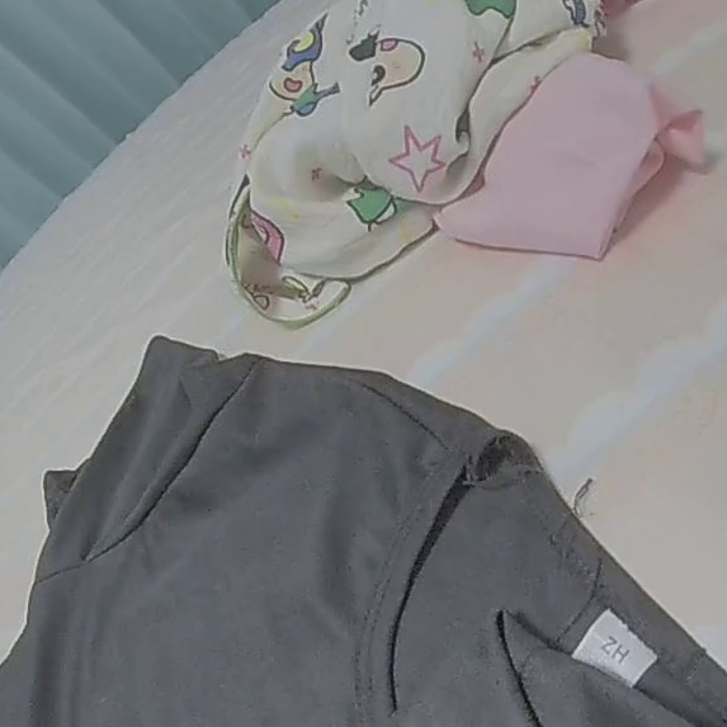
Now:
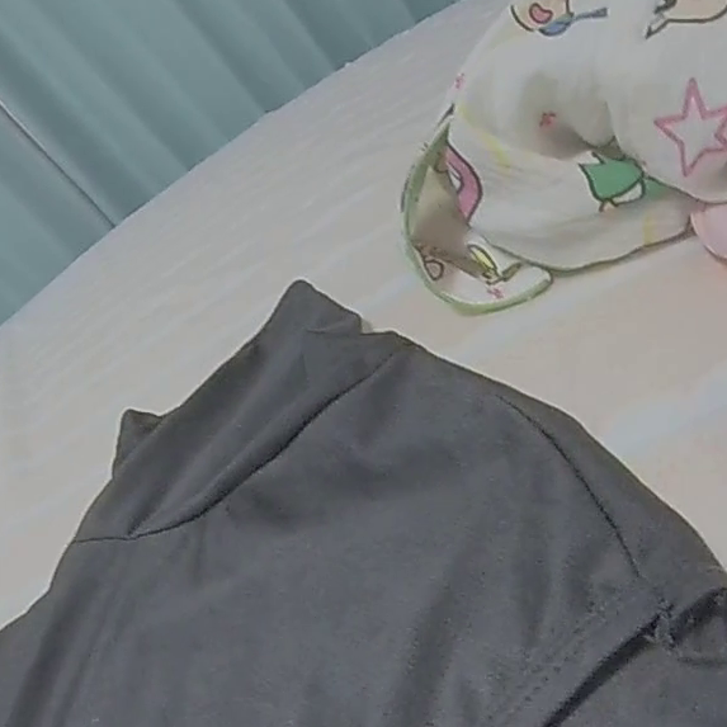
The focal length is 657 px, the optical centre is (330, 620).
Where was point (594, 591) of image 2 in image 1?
[425, 468]
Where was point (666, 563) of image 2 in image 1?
[462, 436]
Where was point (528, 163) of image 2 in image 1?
[310, 210]
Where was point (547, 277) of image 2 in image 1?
[345, 286]
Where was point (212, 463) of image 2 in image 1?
[135, 487]
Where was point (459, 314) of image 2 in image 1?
[289, 328]
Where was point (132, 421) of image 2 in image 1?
[53, 480]
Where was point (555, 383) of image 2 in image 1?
[369, 357]
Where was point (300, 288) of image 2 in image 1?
[159, 342]
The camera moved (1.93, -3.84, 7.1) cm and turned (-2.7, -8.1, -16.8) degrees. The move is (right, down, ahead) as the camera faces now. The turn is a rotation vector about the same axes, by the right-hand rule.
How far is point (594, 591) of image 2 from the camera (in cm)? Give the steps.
In image 1: (425, 468)
Lens distortion: too large to triangulate
Estimated depth ≈ 13.4 cm
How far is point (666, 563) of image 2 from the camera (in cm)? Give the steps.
In image 1: (462, 436)
Lens distortion: too large to triangulate
Estimated depth ≈ 12.7 cm
